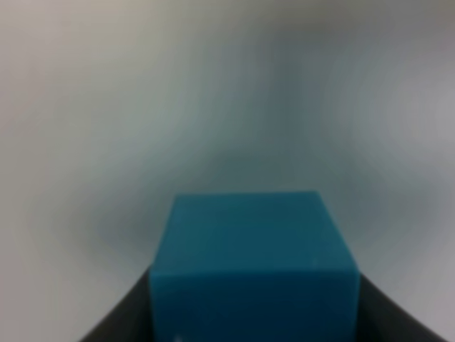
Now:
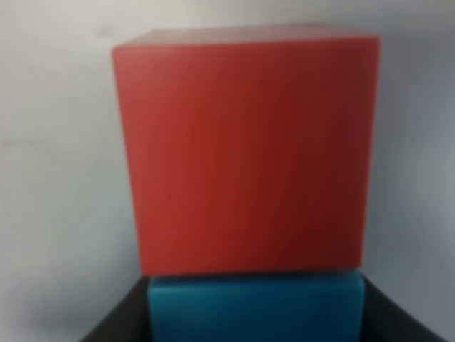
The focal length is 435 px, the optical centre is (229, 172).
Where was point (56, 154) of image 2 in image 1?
out of view
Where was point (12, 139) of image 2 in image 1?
out of view
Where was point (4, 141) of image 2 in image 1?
out of view
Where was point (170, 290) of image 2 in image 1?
out of view
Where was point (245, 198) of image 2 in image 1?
out of view
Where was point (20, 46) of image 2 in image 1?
out of view
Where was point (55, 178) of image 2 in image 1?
out of view
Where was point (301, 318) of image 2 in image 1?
out of view
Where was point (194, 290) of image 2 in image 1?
out of view
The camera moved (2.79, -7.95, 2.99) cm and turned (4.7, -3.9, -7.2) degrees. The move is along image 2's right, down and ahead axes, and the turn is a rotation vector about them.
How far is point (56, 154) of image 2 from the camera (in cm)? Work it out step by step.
Same point in image 1: out of view, so can't triangulate
Depth: about 13.2 cm
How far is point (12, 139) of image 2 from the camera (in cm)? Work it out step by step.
Same point in image 1: out of view, so can't triangulate
Depth: about 12.9 cm
